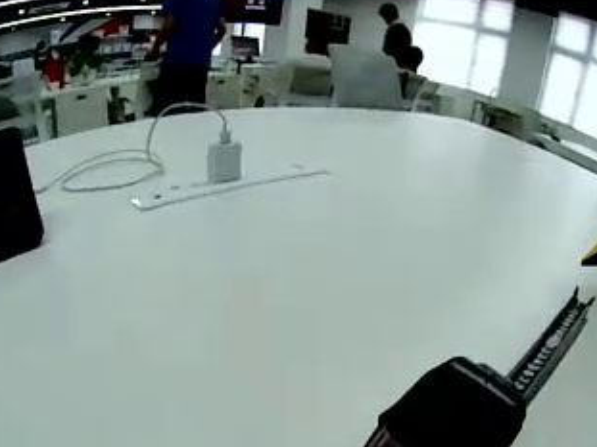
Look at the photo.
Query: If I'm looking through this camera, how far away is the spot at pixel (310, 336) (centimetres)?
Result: Roughly 27 centimetres from the viewpoint.
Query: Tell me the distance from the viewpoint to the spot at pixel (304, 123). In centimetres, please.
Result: It's 103 centimetres away.
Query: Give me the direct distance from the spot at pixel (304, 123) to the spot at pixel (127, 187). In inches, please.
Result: Somewhere around 23 inches.
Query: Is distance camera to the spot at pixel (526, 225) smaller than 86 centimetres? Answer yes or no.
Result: Yes
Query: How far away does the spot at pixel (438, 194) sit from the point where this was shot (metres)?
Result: The camera is 0.61 metres from the spot at pixel (438, 194).
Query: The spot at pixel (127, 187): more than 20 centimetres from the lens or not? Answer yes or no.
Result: Yes
